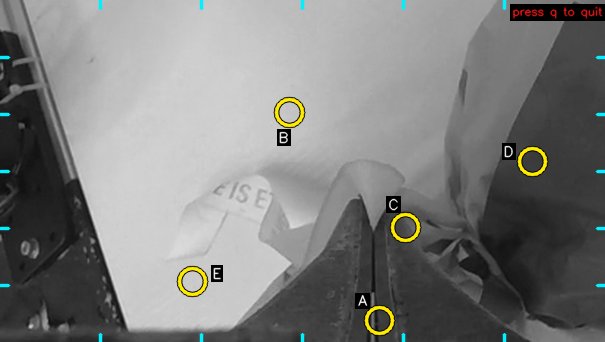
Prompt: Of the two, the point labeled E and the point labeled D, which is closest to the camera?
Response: the point labeled D

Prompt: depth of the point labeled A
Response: 8.4 cm

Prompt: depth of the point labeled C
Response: 12.2 cm

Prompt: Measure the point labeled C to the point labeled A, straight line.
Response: 4.0 cm

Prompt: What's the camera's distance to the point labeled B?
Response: 36.1 cm

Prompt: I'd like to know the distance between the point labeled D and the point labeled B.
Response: 19.9 cm

